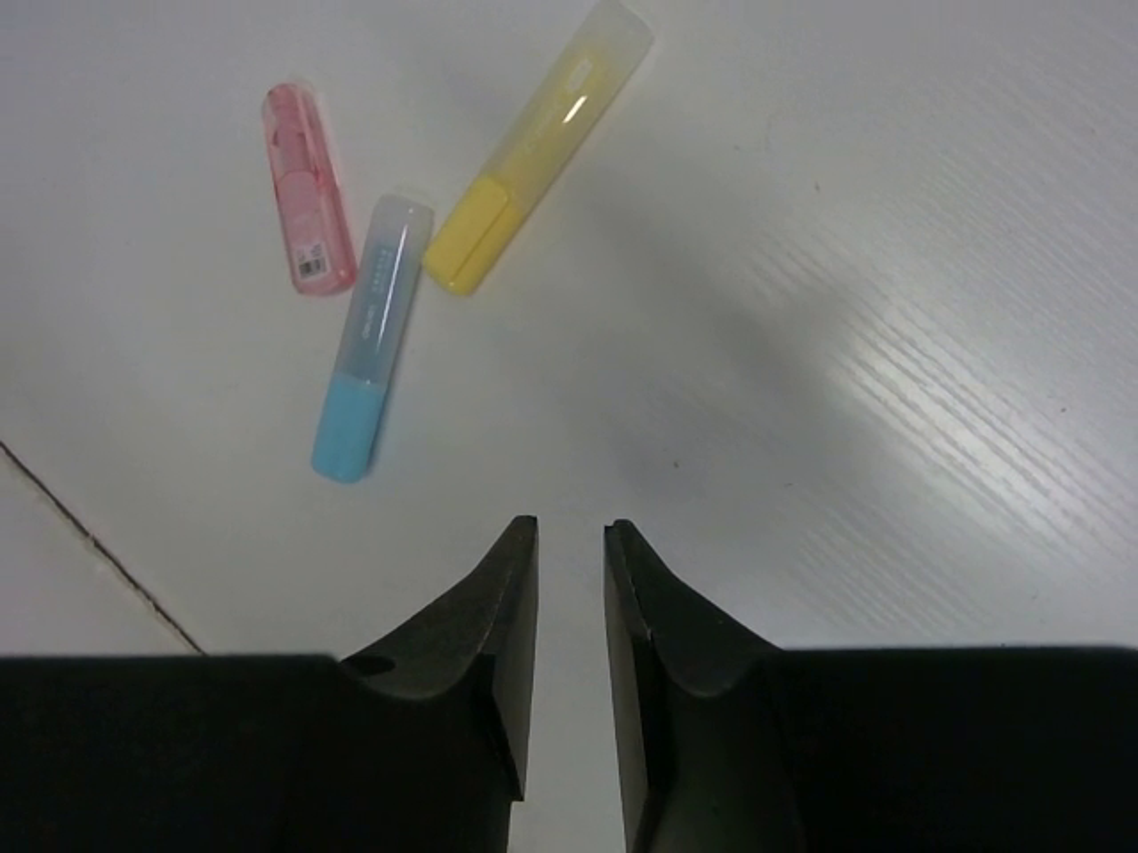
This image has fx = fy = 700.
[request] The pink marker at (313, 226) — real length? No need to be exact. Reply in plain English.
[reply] End to end, the pink marker at (313, 226) spans about 3 inches.
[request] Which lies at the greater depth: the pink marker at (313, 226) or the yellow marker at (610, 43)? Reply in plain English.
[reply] Of the pink marker at (313, 226) and the yellow marker at (610, 43), the one farther from the camera is the pink marker.
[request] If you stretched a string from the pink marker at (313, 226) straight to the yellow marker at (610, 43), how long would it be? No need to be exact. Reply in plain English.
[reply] A straight line from the pink marker at (313, 226) to the yellow marker at (610, 43) would be 6 inches long.
